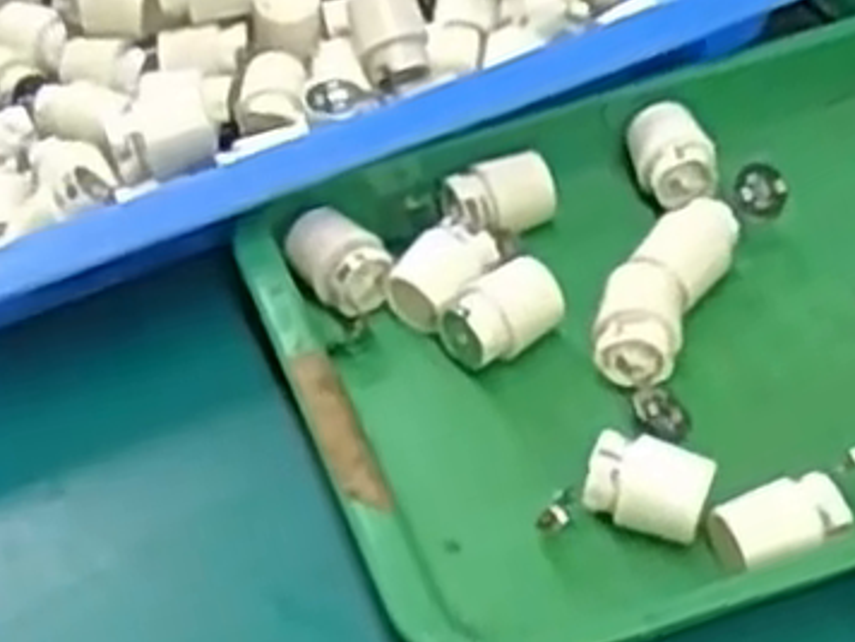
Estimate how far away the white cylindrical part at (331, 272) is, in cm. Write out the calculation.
Edges: (287, 227), (386, 300)
Physical span ≈ 3.3 cm
Span in the image = √((386 − 287)² + (300 − 227)²) = 123 px
Focal length ≈ 1580 px
Distance from the camera = focal length × physical span ÷ span in the image = 1580 × 3.3 ÷ 123 = 42.4 cm
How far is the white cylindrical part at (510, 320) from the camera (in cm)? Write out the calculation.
Edges: (447, 353), (556, 280)
Physical span ≈ 3.3 cm
Span in the image = √((556 − 447)² + (353 − 280)²) = 131 px
Distance from the camera = focal length × physical span ÷ span in the image = 1580 × 3.3 ÷ 131 = 39.8 cm
